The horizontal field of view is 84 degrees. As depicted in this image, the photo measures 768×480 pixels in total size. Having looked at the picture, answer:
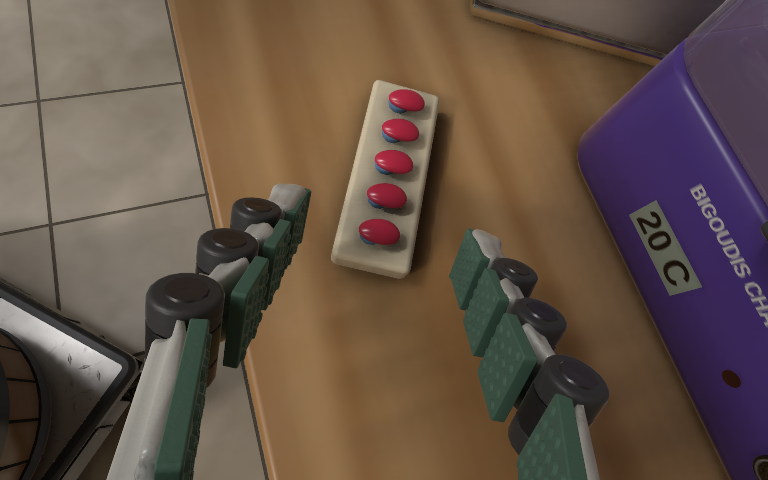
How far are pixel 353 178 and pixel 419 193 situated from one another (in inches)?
1.26

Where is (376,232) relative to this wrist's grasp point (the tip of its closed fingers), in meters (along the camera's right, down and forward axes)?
(-0.003, -0.009, 0.034)

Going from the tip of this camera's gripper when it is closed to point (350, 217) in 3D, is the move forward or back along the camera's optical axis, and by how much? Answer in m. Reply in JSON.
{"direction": "forward", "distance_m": 0.043}

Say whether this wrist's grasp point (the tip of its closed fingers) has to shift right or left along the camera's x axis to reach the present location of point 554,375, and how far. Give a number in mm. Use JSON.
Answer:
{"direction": "right", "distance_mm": 38}

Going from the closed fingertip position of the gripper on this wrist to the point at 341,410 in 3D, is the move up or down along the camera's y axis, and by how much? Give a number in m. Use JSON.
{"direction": "down", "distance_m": 0.065}

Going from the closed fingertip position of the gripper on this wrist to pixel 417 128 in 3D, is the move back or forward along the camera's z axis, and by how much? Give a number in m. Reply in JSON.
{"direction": "forward", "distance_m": 0.057}

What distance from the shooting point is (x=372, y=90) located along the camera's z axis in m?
0.220

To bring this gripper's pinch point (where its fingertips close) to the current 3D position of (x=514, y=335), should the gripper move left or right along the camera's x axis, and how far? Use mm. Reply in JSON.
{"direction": "right", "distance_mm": 33}

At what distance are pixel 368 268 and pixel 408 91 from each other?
9.0 centimetres

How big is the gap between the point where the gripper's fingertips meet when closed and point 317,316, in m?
0.057

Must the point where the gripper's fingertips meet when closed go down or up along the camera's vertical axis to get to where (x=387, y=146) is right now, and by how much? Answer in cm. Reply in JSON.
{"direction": "up", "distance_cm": 5.1}

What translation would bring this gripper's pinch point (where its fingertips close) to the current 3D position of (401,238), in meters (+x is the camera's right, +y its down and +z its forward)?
(0.008, -0.006, 0.044)

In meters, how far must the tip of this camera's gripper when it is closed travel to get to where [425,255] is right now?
0.062

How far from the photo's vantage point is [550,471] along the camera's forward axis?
7.8 centimetres

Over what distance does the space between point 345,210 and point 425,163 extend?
0.047 meters

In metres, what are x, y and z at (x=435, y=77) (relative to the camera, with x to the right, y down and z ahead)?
(0.030, -0.093, 0.246)

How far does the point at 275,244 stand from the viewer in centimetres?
11.6

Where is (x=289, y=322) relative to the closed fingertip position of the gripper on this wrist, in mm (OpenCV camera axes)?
(-41, 30, 37)

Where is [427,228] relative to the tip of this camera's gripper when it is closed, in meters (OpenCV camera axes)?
(0.022, -0.011, 0.064)

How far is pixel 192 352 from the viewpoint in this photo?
7.6 cm
